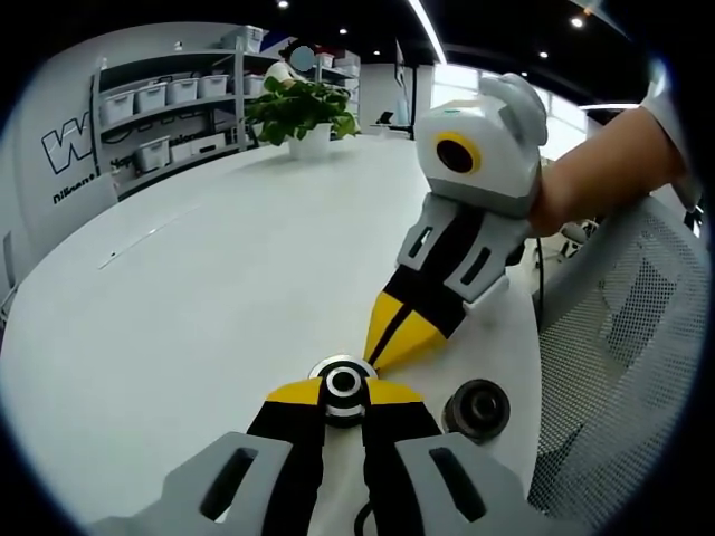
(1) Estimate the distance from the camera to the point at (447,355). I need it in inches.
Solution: The depth is 6.2 in.
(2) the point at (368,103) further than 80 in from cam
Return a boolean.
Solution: True
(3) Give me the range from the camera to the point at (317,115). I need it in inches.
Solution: 23.5 in, roughly.
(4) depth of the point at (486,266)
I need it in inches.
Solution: I'd estimate 4.8 in.
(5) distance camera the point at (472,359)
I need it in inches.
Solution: About 6.1 in from the camera.
